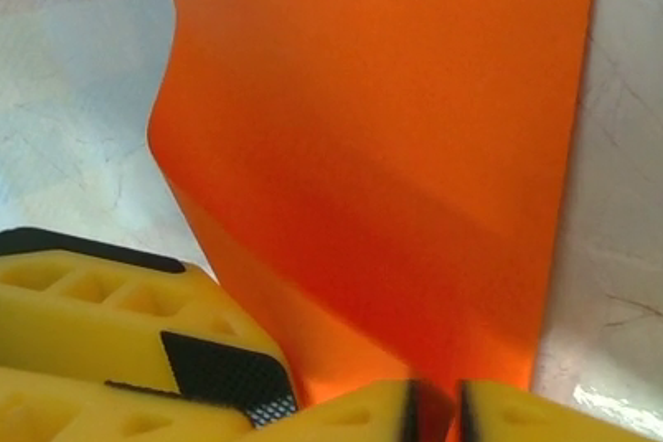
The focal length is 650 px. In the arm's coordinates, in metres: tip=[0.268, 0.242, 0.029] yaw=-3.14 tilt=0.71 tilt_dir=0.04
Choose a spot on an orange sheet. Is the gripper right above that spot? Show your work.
Orange sheet: at (386, 20)
Spot straight below the gripper: (516, 339)
Offset right in the image ~ -0.026 m
Offset up in the image ~ 0.049 m
Image right, in the arm's axes = (cos(yaw), sin(yaw)) = (cos(-3.14), sin(-3.14)) = (-1.000, -0.002)
Image up, in the arm's axes = (-sin(yaw), cos(yaw)) = (0.002, -1.000)
Move = offset right * image right + offset up * image up = -0.026 * (-1.000, -0.002) + 0.049 * (0.002, -1.000) = (0.026, -0.049) m
Target = tip + move = (0.268, 0.242) + (0.026, -0.049) = (0.294, 0.193) m
Distance to move = sqrt(0.026**2 + (-0.049)**2) = 0.055 m
Lined up (within 0.02 m)? 0.055 >= 0.02, so no
